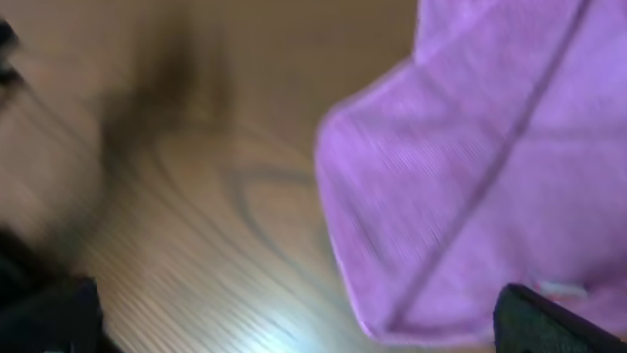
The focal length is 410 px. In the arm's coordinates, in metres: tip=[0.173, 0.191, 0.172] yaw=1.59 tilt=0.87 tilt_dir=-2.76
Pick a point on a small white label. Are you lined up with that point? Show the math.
Small white label: at (563, 289)
Where the gripper would land, going straight down: (409, 319)
Error right in the picture ≈ 0.084 m
Error up in the picture ≈ 0.015 m
Picture right, in the arm's axes = (cos(yaw), sin(yaw)) = (cos(1.59), sin(1.59)) = (-0.019, 1.000)
Picture up, in the arm's axes = (-sin(yaw), cos(yaw)) = (-1.000, -0.019)
Move = error right * picture right + error up * picture up = 0.084 * (-0.019, 1.000) + 0.015 * (-1.000, -0.019) = (-0.017, 0.084) m
Goal = tip + move = (0.173, 0.191) + (-0.017, 0.084) = (0.156, 0.275) m
Length of the move = sqrt((-0.017)^2 + 0.084^2) = 0.086 m
Lined up (within 0.02 m)? 0.086 >= 0.02, so no
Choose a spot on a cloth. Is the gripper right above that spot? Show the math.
Cloth: at (513, 153)
Where the gripper would land, going straight down: (409, 319)
Error right in the picture ≈ 0.073 m
Error up in the picture ≈ 0.098 m
Picture right, in the arm's axes = (cos(yaw), sin(yaw)) = (cos(1.59), sin(1.59)) = (-0.019, 1.000)
Picture up, in the arm's axes = (-sin(yaw), cos(yaw)) = (-1.000, -0.019)
Move = error right * picture right + error up * picture up = 0.073 * (-0.019, 1.000) + 0.098 * (-1.000, -0.019) = (-0.099, 0.071) m
Goal = tip + move = (0.173, 0.191) + (-0.099, 0.071) = (0.074, 0.262) m
Length of the move = sqrt((-0.099)^2 + 0.071^2) = 0.122 m
Lined up (within 0.02 m)? 0.122 >= 0.02, so no
